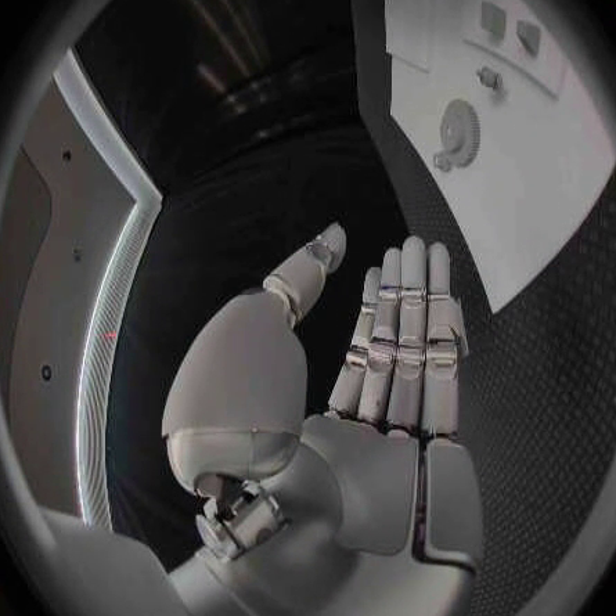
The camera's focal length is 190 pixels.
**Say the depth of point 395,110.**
24.5 cm

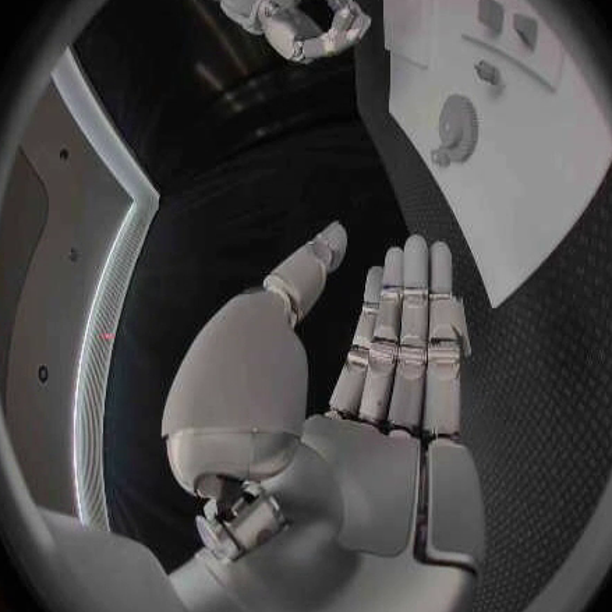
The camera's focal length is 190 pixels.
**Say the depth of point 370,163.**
95.2 cm

